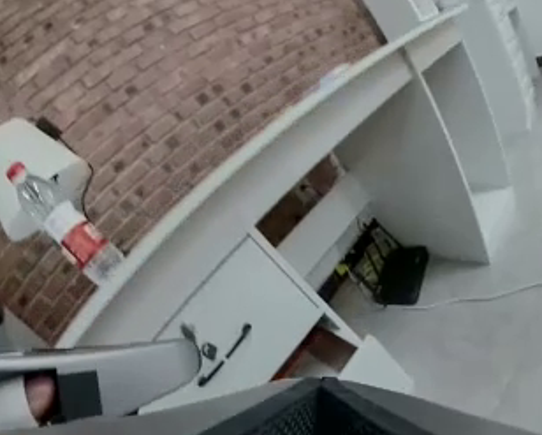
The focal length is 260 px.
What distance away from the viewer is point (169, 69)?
924 millimetres

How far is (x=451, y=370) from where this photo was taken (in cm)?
52.8

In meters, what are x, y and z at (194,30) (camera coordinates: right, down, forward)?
(-0.317, -0.729, 0.955)

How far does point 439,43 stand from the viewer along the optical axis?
53.7 cm

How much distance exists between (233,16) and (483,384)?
154.2 cm

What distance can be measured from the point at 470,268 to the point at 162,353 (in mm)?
940

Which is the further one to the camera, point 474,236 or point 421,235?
point 421,235

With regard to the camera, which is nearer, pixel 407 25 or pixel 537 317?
pixel 537 317

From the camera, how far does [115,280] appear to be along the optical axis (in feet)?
0.837

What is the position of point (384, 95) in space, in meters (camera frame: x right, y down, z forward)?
(0.218, -0.249, 0.482)

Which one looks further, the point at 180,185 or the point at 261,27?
the point at 261,27

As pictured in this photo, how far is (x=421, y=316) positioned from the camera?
0.729m

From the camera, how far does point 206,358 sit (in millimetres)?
332

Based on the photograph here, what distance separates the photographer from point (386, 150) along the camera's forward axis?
0.744m

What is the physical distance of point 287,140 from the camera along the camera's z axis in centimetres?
40.1

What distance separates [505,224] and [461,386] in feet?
2.018

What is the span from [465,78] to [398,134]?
0.337 m
